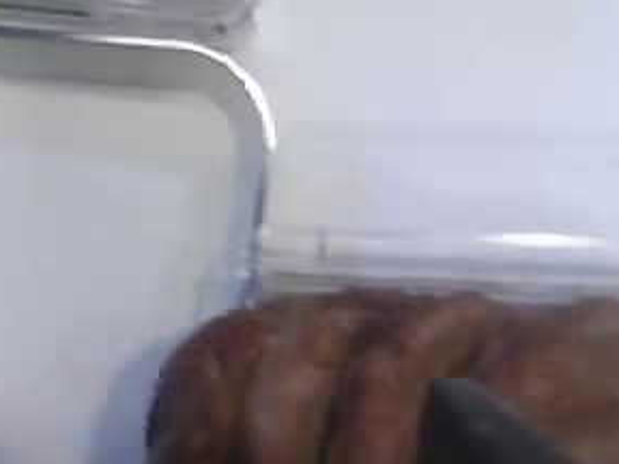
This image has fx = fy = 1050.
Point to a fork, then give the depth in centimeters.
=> I can't spot any fork.
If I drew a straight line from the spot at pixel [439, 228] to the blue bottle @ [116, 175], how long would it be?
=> I can't find the blue bottle in this picture.
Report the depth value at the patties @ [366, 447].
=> Roughly 23.3 centimeters.
